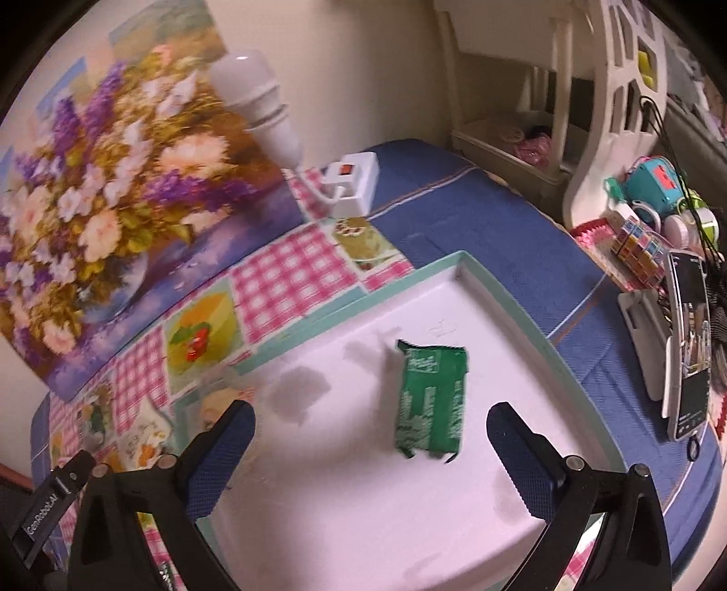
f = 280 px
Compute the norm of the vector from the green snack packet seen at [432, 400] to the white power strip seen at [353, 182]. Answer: 9 inches
